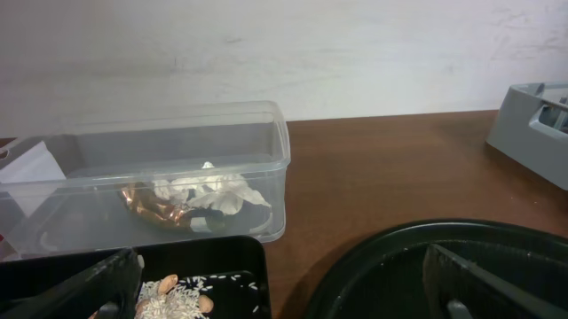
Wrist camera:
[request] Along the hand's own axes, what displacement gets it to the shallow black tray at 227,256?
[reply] Left: 5.6 cm, down: 13.9 cm, forward: 14.4 cm.
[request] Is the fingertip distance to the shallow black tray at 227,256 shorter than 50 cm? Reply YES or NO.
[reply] YES.
